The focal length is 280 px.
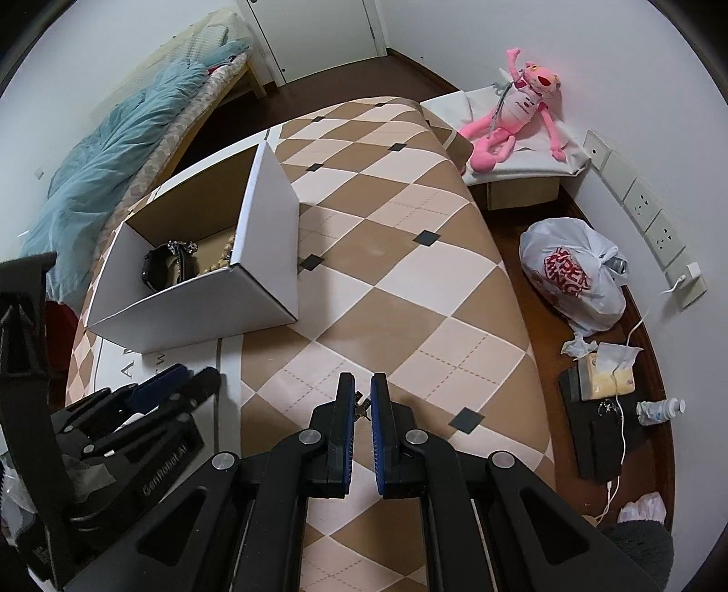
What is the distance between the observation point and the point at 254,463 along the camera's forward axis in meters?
0.066

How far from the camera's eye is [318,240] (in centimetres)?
20.6

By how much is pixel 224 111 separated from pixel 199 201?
240.5 cm

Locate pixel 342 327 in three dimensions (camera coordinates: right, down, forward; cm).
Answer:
(-1.2, 1.1, 17.1)

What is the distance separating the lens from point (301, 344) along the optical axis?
17.3cm

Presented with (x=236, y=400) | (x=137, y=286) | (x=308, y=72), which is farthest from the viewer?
(x=308, y=72)

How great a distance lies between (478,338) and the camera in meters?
0.149

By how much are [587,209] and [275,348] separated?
785mm

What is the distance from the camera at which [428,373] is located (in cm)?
14.8

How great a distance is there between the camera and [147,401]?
0.133 meters

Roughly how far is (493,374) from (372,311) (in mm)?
80

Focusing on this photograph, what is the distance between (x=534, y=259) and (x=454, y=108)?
515 mm

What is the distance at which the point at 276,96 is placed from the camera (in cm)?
155.5

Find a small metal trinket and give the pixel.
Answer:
(360, 407)

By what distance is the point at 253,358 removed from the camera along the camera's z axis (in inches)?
6.95

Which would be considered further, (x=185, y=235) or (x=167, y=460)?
(x=185, y=235)

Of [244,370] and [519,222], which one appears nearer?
[244,370]

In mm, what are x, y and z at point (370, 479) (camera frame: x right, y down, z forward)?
(4, 90, 130)
